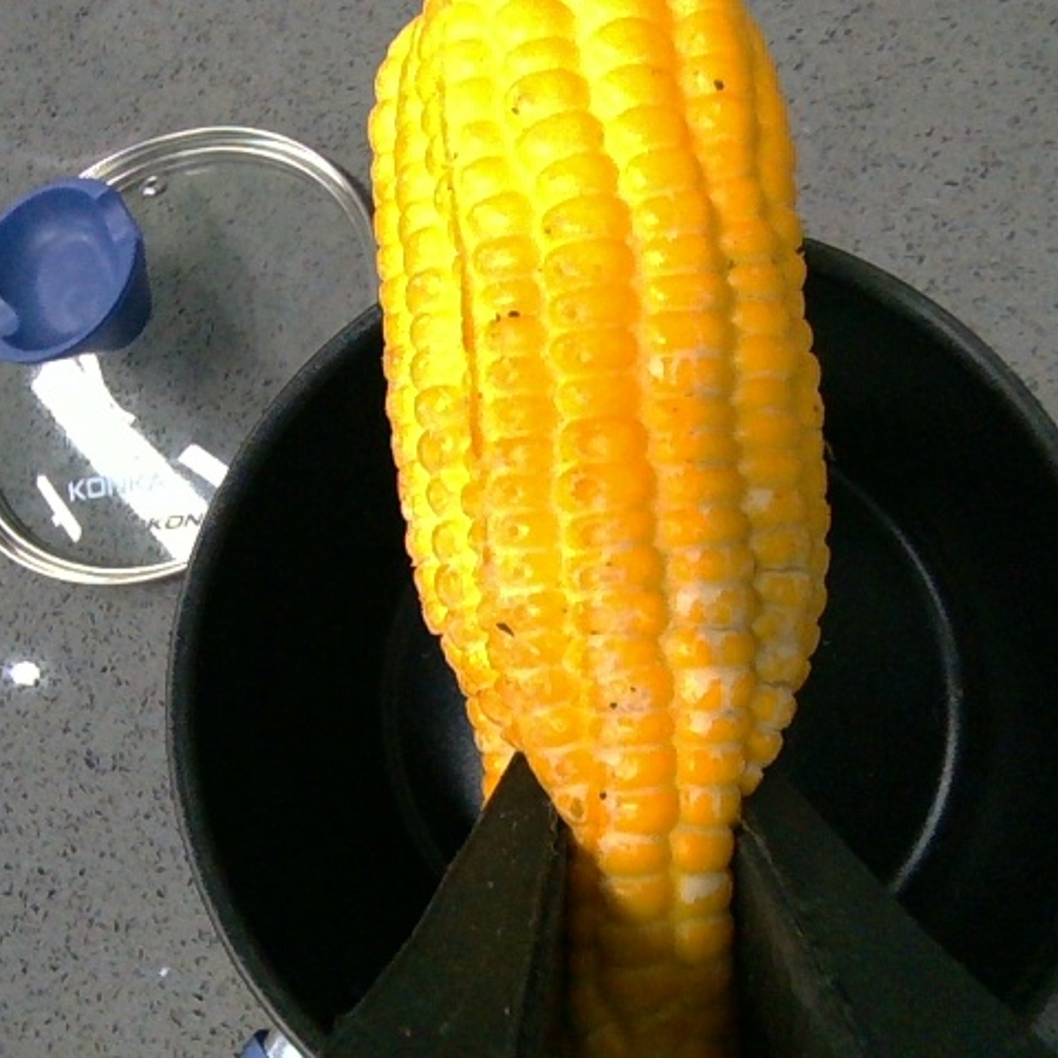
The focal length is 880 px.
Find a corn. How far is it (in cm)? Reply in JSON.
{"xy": [602, 369], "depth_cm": 8.1}
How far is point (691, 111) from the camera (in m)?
0.084
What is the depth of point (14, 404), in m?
0.311
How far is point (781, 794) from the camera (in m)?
0.083
